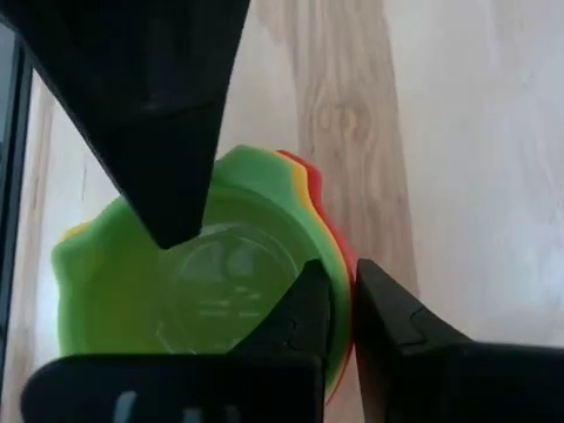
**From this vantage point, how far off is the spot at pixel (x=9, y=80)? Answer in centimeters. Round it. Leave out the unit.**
27

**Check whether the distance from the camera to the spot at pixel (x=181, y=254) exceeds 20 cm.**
No.

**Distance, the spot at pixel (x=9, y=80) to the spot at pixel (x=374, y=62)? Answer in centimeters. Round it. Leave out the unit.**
26

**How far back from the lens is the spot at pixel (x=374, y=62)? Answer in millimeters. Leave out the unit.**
173

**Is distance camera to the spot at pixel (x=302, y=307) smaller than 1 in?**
No.

